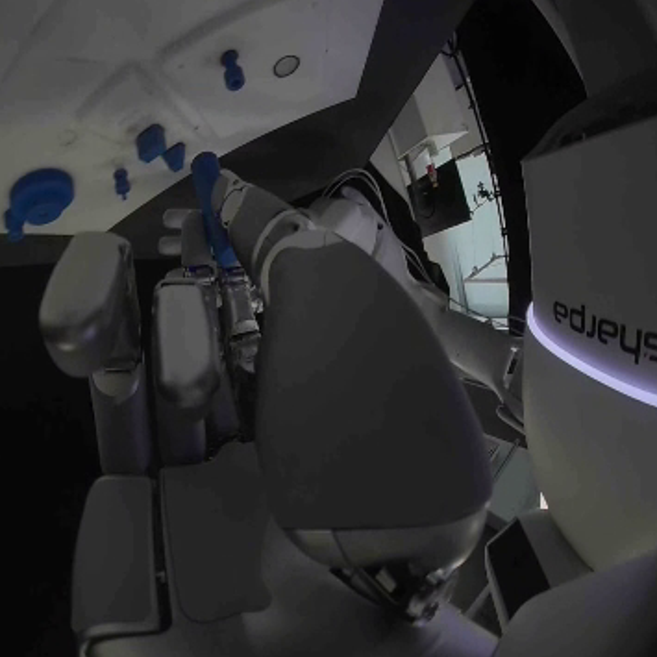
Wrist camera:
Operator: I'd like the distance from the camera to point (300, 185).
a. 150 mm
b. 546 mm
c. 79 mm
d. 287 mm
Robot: b
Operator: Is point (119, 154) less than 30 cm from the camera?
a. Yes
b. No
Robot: a
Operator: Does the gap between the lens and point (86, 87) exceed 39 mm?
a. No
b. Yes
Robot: b
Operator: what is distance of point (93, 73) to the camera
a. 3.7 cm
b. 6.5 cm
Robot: b
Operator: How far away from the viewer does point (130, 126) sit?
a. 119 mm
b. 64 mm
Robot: a
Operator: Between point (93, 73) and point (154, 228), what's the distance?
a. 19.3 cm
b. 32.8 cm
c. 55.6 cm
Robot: b
